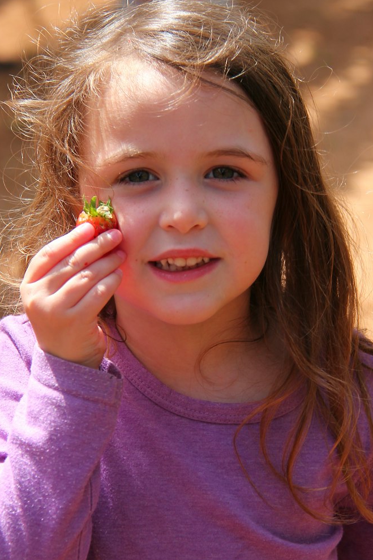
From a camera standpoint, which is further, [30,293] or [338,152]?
[338,152]

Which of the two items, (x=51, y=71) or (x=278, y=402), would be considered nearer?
(x=278, y=402)

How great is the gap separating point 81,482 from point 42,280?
1.07 feet

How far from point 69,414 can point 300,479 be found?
43cm

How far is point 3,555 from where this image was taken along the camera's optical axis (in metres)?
1.31

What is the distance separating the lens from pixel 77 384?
53.2 inches

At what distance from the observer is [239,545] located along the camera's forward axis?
58.2 inches

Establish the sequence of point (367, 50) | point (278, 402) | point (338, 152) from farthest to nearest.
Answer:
point (367, 50), point (338, 152), point (278, 402)

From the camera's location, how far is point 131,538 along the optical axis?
4.78 feet

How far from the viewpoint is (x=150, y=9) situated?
5.60 ft

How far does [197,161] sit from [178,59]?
19 centimetres

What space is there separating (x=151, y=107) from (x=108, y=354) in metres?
0.44

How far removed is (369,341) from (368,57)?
651cm

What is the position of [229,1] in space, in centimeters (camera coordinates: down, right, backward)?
(-65, 10, -215)

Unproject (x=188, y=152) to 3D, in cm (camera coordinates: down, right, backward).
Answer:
(-20, 0, -144)

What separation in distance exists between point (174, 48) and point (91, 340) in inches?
20.2

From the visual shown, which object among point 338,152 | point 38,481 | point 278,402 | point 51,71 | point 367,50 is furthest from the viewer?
point 367,50

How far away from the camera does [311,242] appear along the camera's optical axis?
5.70 ft

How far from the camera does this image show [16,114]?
1930mm

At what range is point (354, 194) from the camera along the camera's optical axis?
20.1 ft

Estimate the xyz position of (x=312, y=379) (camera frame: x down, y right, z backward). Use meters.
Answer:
(0.17, 0.22, -1.58)

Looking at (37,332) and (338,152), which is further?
(338,152)

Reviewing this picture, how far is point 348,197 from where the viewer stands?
6.04 metres
